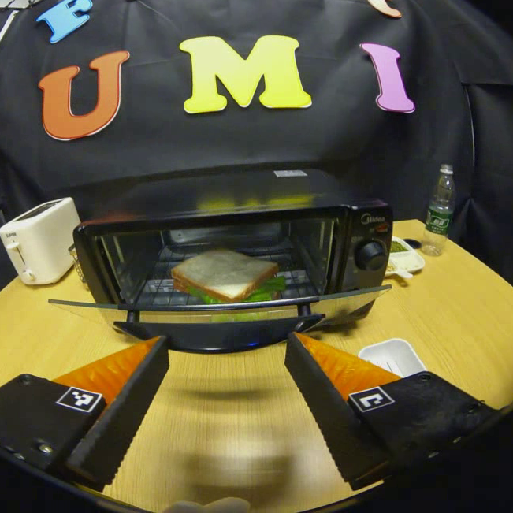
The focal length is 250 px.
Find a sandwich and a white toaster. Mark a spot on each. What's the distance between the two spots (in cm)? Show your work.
Sandwich: pixel (224, 277), depth ≈ 28.9 cm
White toaster: pixel (35, 234), depth ≈ 36.5 cm
Difference in the image plane ≈ 36.2 cm
Depth difference = 36.5 − 28.9 = 7.6 cm
Total distance = √(difference in the image plane² + depth difference²) = √(36.2² + 7.6²) = 37.0 cm
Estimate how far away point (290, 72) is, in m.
0.495
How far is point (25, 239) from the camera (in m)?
0.351
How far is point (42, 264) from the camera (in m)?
0.384
